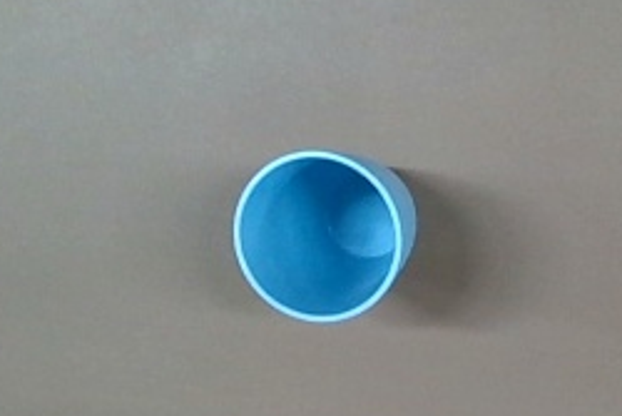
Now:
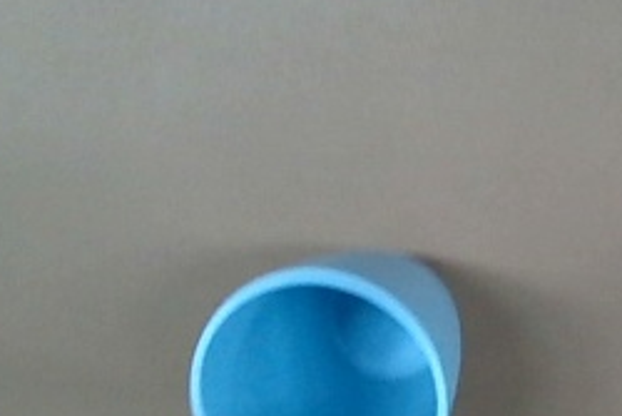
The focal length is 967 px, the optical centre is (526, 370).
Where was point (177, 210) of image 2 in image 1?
[213, 143]
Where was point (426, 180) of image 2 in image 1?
[386, 111]
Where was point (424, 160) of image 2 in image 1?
[384, 97]
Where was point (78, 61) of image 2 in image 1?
[141, 40]
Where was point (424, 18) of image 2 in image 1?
out of view
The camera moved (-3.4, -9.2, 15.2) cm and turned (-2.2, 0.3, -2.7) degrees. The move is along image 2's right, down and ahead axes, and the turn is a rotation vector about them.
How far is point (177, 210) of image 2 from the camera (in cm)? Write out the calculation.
Match in image 1: (213, 143)
Lens distortion: small
Without the rotation = (213, 143) rotated by (2.2, -0.3, 2.7) degrees = (216, 88)
Shift in y = 88 - 210 = -122 px
Pixels from centre = 88 - 370 = -282 px
Depth = (focal length * move down - pixels from centre * move ahead) / shift = (967 * (-9.2) - (-282) * 15.2) / (-122) = (-8896.4 - (-4286.4)) / (-122) = -4610 / (-122) = 37.8 cm
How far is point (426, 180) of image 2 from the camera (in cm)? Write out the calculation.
Match in image 1: (386, 111)
Lens distortion: small
Without the rotation = (386, 111) rotated by (2.2, -0.3, 2.7) degrees = (393, 64)
Shift in y = 64 - 180 = -116 px
Pixels from centre = 64 - 370 = -306 px
Depth = (focal length * move down - pixels from centre * move ahead) / shift = (967 * (-9.2) - (-306) * 15.2) / (-116) = (-8896.4 - (-4651.2)) / (-116) = -4245.2 / (-116) = 36.6 cm
